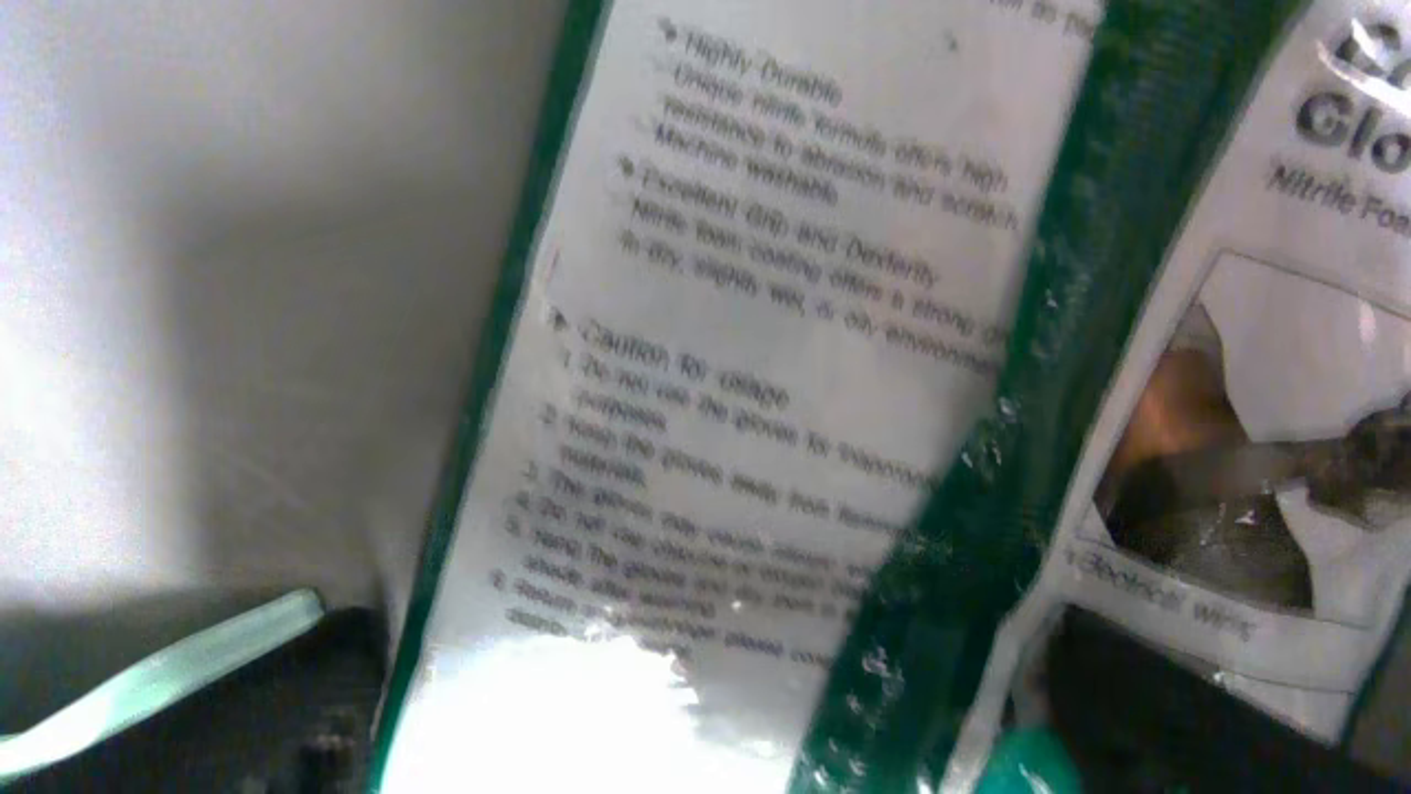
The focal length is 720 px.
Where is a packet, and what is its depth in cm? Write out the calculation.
Position in the image: (746, 334)
Edge pixels: (488, 328), (953, 452)
Apparent size = √((953 - 488)² + (452 - 328)²) = 481 px
Physical size ≈ 5.8 cm
Depth = focal length · physical size / apparent size = 720 · 5.8 / 481 = 8.7 cm
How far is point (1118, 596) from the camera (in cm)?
8.7
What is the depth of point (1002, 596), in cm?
8.9
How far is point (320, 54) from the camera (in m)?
0.08
